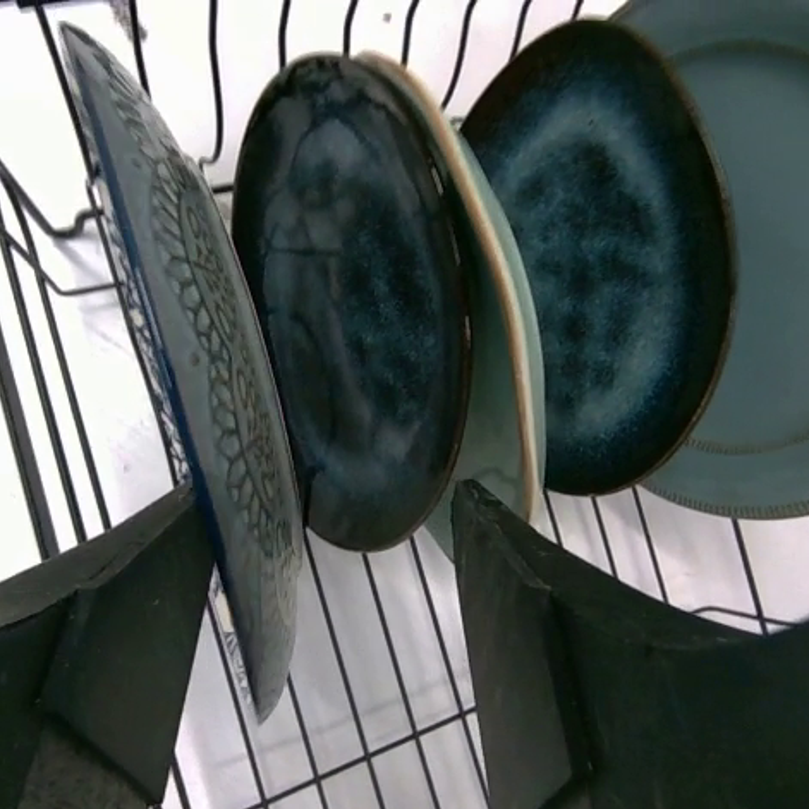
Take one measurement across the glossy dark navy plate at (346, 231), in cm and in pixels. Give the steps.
Physical size ≈ 16.7 cm
Edge pixels: (302, 59), (423, 521)
Size in the image = sqrt((423 - 302)^2 + (521 - 59)^2) = 478 px
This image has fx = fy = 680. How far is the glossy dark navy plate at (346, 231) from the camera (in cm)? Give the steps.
Depth = focal length * physical size / size in the image = 680 * 16.7 / 478 = 23.8 cm
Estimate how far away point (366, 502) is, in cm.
27.3
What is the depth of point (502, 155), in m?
0.311
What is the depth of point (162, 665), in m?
0.108
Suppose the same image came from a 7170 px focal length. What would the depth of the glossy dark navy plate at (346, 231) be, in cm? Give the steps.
Depth = focal length * physical size / size in the image = 7170 * 16.7 / 478 = 250.5 cm
